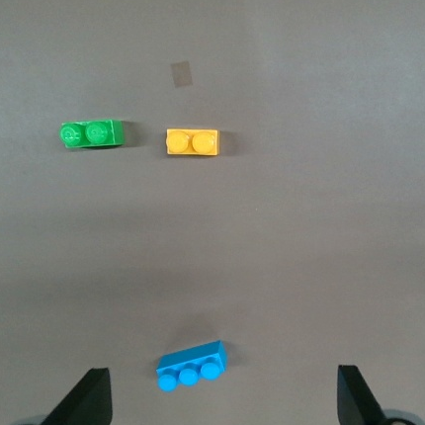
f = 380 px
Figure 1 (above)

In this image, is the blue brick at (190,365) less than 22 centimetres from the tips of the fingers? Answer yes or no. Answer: no
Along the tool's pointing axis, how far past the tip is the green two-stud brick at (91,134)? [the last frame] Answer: approximately 30.5 centimetres
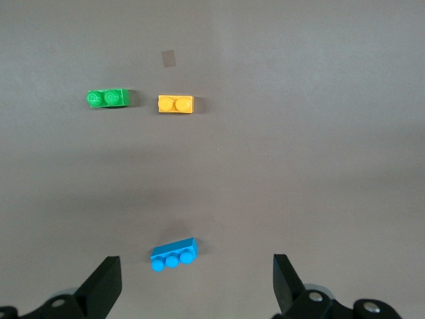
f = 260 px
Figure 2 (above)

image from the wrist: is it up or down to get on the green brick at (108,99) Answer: up
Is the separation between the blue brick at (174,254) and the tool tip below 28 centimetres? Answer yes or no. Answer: no
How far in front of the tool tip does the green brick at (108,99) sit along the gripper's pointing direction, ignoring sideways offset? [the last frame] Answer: approximately 30.6 centimetres
